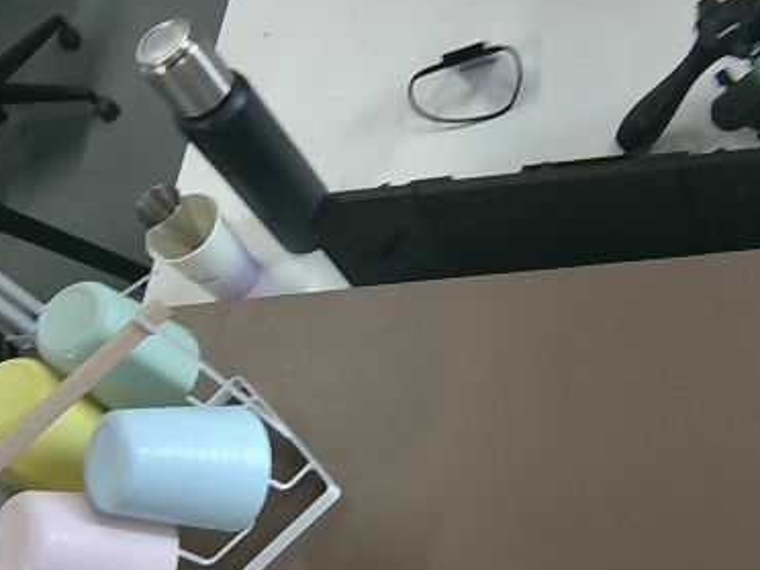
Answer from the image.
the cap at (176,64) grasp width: 5 centimetres
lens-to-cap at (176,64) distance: 72 centimetres
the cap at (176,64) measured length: 7 centimetres
